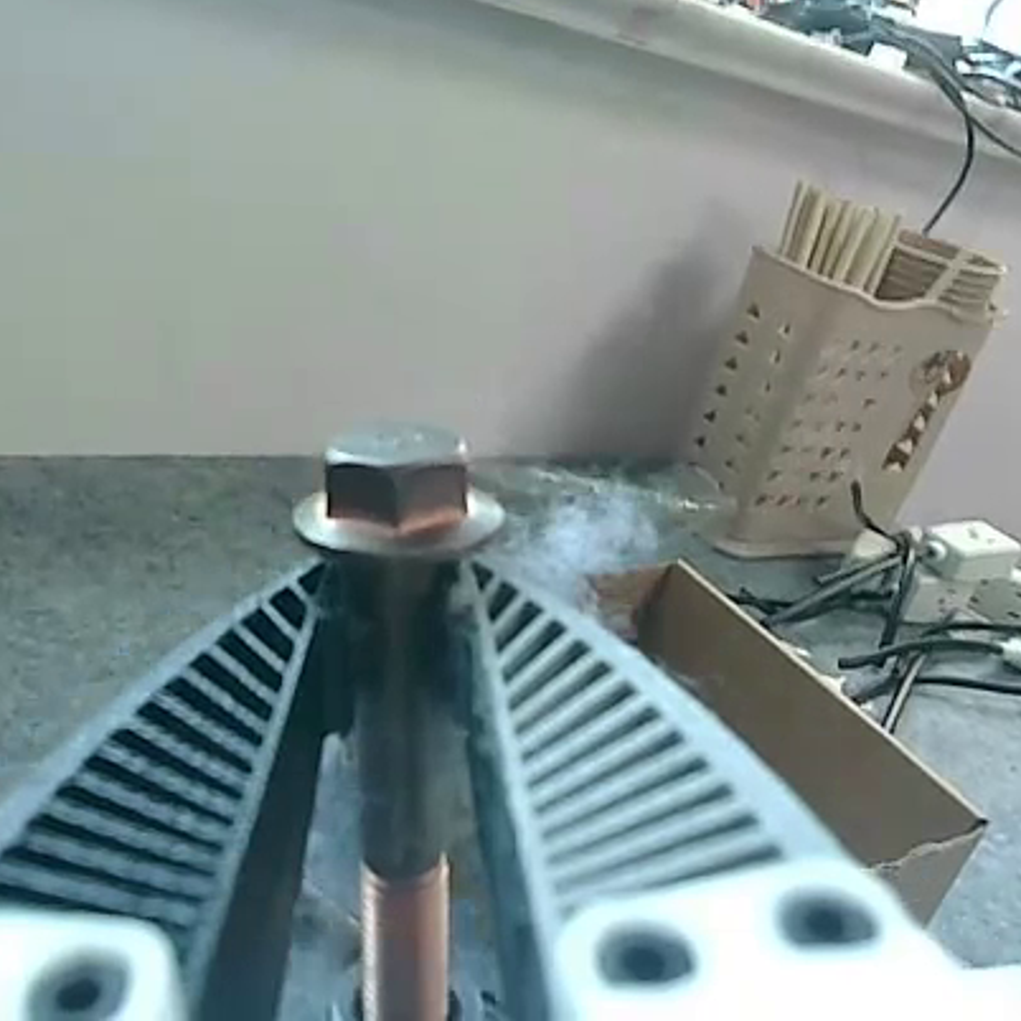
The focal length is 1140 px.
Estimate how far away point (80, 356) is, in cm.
49.6
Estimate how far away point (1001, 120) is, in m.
0.684
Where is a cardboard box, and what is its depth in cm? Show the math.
Location: (900, 819)
Opposite edges: (643, 572), (957, 872)
Span in the image = √((957 - 643)² + (872 - 572)²) = 434 px
Real span ≈ 15.7 cm
Depth = focal length × real span / span in the image = 1140 × 15.7 / 434 = 41.2 cm
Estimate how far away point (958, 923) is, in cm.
39.2
